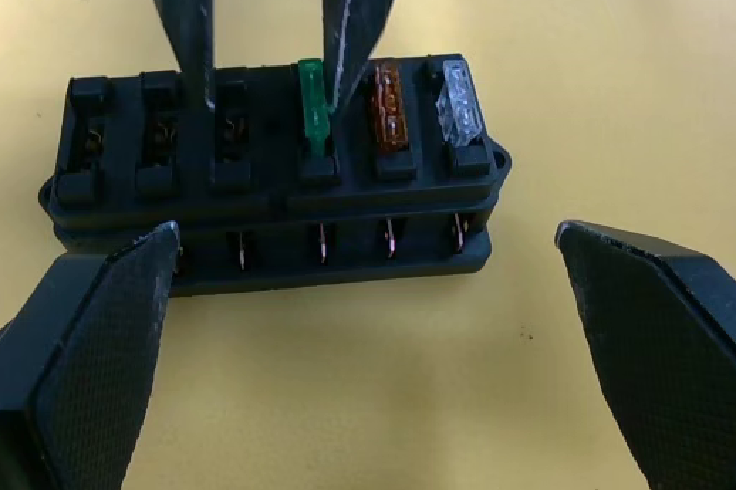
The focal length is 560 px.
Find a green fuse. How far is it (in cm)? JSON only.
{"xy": [316, 111], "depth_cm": 11.3}
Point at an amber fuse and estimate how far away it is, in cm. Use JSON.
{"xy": [388, 111], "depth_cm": 11.3}
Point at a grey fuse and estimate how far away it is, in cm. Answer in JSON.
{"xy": [461, 111], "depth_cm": 11.4}
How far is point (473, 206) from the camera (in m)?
0.114
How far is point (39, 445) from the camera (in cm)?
5.7
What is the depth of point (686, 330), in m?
0.066
